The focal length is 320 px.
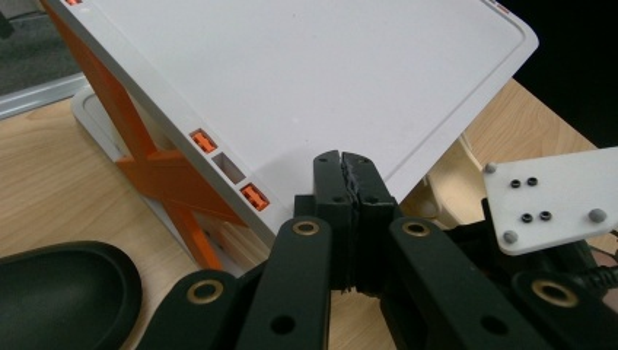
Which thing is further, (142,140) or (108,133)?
(108,133)

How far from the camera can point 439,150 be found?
138mm

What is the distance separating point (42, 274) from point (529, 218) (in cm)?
28.0

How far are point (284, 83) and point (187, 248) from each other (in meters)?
0.175

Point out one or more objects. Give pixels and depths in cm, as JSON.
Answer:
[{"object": "white top panel", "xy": [292, 72], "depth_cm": 13.9}]

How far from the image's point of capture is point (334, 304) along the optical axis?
0.262m

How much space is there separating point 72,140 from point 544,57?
2.694 ft

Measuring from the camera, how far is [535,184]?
154 millimetres

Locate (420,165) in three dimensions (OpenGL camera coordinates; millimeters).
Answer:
(46, 4, -131)

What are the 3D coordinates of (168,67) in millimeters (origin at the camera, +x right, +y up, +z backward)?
(-54, 42, -122)

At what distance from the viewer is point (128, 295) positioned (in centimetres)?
20.5

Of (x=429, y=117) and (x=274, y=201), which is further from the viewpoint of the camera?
(x=429, y=117)

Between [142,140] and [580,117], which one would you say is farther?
[580,117]

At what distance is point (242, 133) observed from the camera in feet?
0.383

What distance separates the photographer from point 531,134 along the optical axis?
1.488 feet

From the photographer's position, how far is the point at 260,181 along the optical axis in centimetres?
10.5

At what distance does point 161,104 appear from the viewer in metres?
0.109

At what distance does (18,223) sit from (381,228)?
0.912 feet
